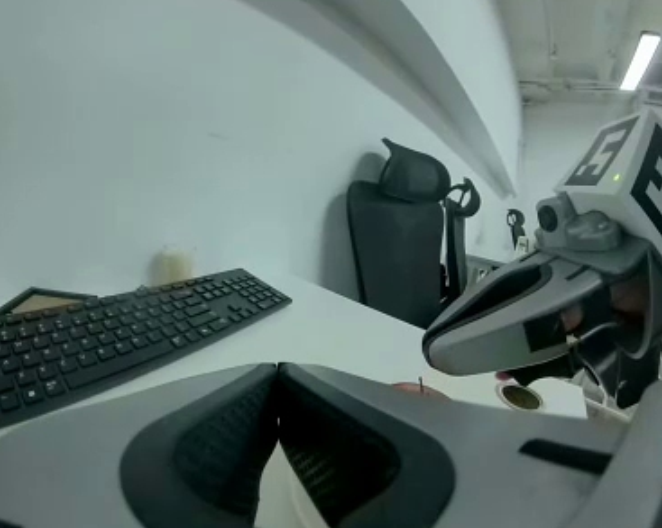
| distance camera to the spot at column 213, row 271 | 20.0 in |
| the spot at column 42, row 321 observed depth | 7.3 in |
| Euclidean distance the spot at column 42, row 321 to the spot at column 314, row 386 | 11.9 in |
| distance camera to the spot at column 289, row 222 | 24.9 in |
